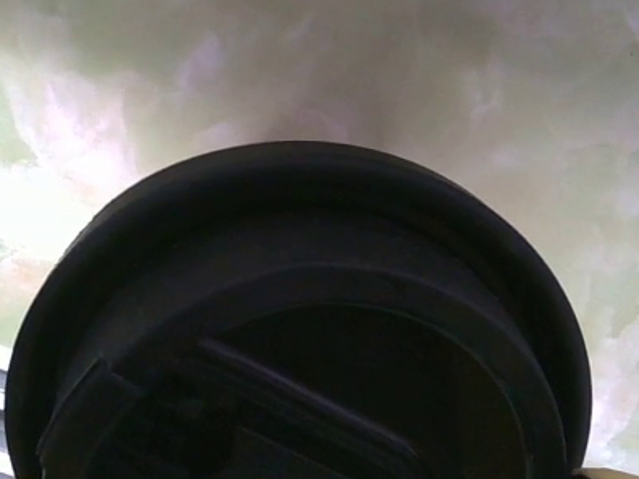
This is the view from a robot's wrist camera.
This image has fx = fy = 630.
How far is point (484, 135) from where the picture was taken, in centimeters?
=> 19.5 centimeters.
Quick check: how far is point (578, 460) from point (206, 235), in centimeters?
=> 6.9 centimeters.
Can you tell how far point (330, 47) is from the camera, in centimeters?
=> 18.5 centimeters.
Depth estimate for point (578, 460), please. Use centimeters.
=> 10.1 centimeters.
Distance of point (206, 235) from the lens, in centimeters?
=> 8.3 centimeters.
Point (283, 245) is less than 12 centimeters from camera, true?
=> Yep.
